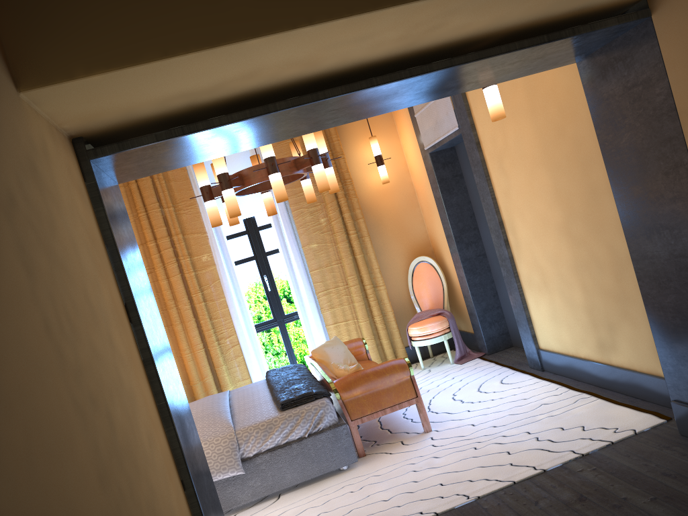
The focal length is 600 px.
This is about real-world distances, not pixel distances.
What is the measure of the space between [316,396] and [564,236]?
6.88 ft

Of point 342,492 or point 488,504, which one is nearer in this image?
point 488,504

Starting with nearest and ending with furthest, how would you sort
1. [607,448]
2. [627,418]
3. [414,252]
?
[607,448] < [627,418] < [414,252]

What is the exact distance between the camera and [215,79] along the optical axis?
6.56 feet

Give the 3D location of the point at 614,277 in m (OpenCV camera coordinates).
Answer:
(1.73, 0.04, 3.81)

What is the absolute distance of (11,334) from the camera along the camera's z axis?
1.06 metres

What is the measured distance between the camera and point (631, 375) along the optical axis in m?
3.91

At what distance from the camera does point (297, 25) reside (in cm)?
177

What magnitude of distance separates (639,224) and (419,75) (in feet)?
4.96

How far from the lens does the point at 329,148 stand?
6468 mm

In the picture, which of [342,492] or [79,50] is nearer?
[79,50]

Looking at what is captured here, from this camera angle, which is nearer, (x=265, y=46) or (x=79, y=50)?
(x=79, y=50)

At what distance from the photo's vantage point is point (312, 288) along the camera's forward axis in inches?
258

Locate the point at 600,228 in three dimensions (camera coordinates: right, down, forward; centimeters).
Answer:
(163, -27, 380)

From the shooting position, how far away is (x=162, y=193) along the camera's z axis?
6133 millimetres

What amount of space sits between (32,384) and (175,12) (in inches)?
44.8

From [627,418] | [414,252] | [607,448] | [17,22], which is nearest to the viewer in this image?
[17,22]

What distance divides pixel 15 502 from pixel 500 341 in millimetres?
5706

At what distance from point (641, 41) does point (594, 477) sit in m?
2.16

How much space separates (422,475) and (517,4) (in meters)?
2.75

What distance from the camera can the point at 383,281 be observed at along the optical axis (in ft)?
22.2

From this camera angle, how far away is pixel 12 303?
1107 mm

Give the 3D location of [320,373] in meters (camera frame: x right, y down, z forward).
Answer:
(-0.18, 0.81, 4.69)
